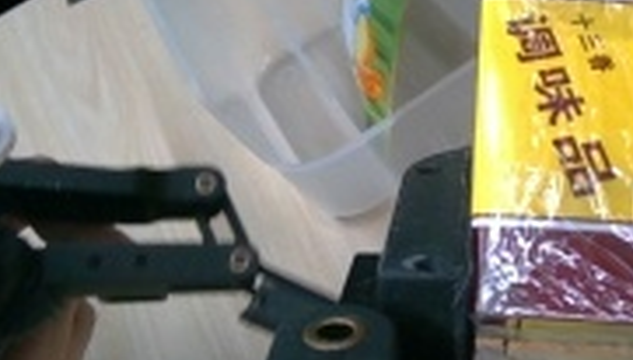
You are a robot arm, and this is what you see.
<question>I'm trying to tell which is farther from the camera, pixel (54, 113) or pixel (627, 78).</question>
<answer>pixel (54, 113)</answer>
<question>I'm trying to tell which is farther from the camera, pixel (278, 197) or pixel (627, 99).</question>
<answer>pixel (278, 197)</answer>
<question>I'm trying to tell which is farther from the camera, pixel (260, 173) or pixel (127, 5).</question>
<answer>pixel (127, 5)</answer>
